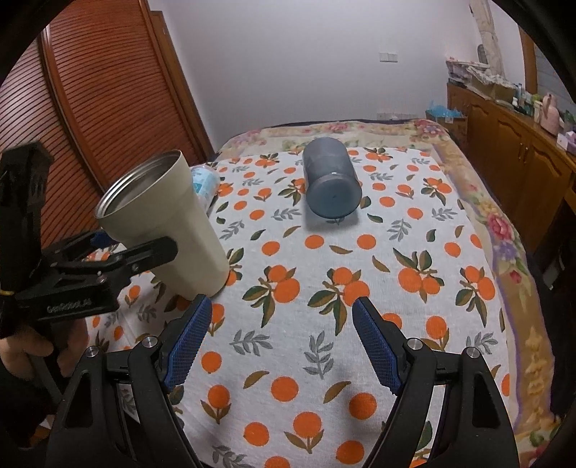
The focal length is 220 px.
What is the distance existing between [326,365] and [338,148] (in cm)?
23.8

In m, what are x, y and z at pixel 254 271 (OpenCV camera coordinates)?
(-0.029, 0.035, 0.228)

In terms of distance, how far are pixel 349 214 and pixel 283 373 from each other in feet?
0.60

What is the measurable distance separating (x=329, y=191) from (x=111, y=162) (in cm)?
96.6

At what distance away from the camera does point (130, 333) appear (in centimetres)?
19.8

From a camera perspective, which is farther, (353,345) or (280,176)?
(280,176)

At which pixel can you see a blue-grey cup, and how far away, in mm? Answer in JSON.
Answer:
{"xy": [331, 184], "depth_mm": 221}

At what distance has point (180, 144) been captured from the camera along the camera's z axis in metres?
1.14

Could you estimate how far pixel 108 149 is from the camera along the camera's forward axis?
67.9cm

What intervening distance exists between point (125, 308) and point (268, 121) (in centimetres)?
222.5

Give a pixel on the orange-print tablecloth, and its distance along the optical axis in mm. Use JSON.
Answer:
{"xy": [324, 324], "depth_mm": 172}

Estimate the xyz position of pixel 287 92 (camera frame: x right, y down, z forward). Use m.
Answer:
(0.047, -1.383, 1.774)

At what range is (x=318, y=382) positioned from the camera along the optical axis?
0.457 ft

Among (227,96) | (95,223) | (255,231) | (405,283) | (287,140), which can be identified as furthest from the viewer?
(227,96)

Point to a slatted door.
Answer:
(108,90)

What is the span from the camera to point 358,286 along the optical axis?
0.621 feet

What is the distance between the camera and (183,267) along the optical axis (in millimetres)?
174

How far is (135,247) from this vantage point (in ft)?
0.41

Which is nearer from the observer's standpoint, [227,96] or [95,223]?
[95,223]

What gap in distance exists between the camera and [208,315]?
10.8 centimetres
